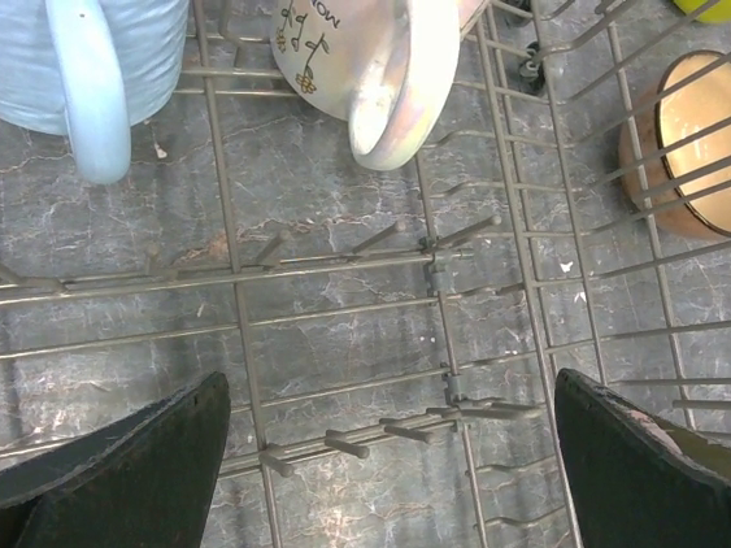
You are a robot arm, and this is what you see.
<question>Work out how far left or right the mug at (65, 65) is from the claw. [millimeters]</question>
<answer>left by 93 millimeters</answer>
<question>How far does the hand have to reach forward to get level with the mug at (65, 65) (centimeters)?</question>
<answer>roughly 7.8 centimeters</answer>
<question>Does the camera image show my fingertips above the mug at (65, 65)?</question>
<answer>no</answer>
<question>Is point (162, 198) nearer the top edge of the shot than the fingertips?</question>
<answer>yes</answer>
